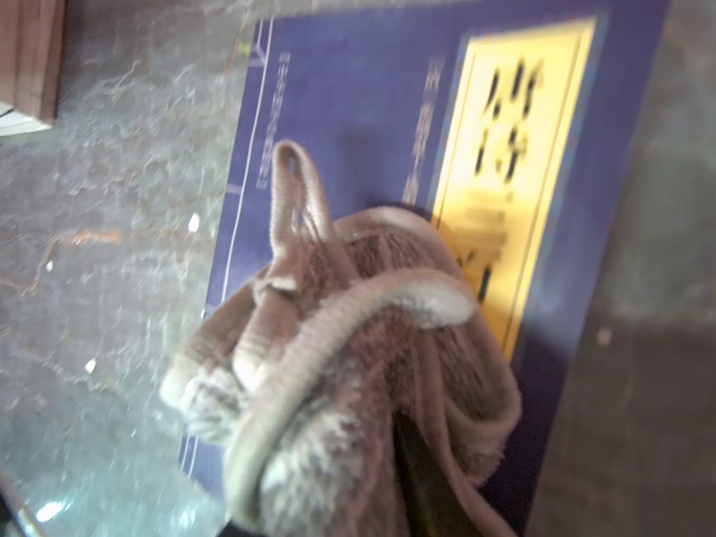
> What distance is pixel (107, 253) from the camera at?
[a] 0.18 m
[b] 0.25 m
a
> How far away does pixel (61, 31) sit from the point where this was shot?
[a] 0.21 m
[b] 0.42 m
a
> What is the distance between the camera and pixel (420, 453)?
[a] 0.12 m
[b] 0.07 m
b
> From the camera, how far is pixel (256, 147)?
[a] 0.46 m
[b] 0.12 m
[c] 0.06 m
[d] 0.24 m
b
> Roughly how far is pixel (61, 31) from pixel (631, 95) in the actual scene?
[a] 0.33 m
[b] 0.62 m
a
